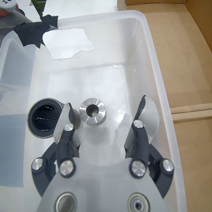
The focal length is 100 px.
Prompt: Is distance camera to the silver metal collet seen at 93,112 smaller than 14 inches?
Response: Yes

Prompt: how far apart the silver metal collet seen at 93,112 and the spot at 102,102
(Unit: inches)
Response: 1.9 inches

Prompt: Range to the black-bored metal sleeve seen at 43,118 (inches)?
Response: 5.5 inches

